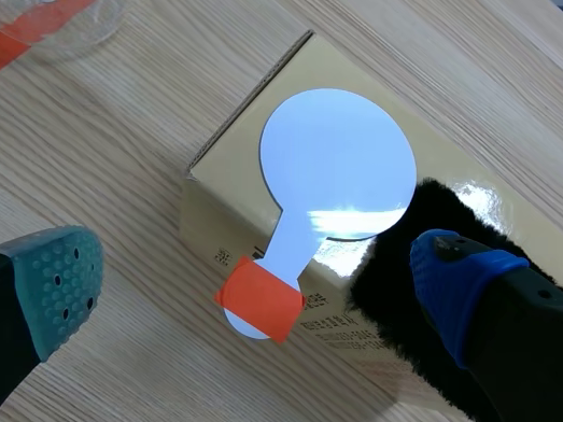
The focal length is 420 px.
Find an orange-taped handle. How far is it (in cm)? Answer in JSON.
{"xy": [254, 295], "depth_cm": 15.8}
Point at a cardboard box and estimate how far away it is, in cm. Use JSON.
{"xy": [230, 212], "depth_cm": 16.6}
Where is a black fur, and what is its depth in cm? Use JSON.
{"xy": [383, 295], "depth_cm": 16.9}
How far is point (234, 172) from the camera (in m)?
0.17
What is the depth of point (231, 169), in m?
0.17
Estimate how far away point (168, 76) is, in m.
0.28
